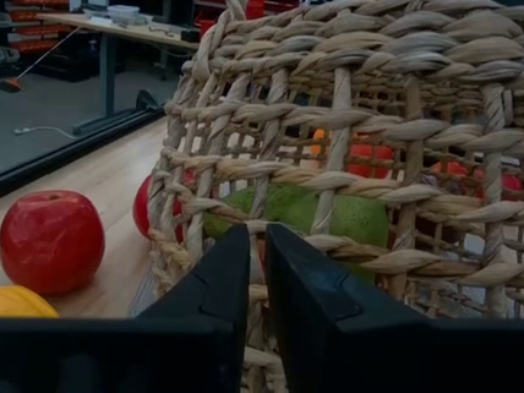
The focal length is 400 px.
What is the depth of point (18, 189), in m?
0.457
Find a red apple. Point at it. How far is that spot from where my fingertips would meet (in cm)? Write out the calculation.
Where the fingertips would meet: pixel (264, 245), depth ≈ 11.0 cm
Red apple: pixel (50, 238), depth ≈ 29.8 cm
Forward = object depth - fingertip depth = 29.8 - 11.0 = 18.8 cm
Right of the fingertips ≈ -14.3 cm
Down from the fingertips ≈ 2.8 cm
Distance = √(forward² + right² + down²) = √(18.8² + (-14.3)² + 2.8²) = 23.8 cm
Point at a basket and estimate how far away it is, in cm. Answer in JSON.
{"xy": [478, 69], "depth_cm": 10.3}
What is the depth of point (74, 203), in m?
0.314
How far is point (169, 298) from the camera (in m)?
0.065
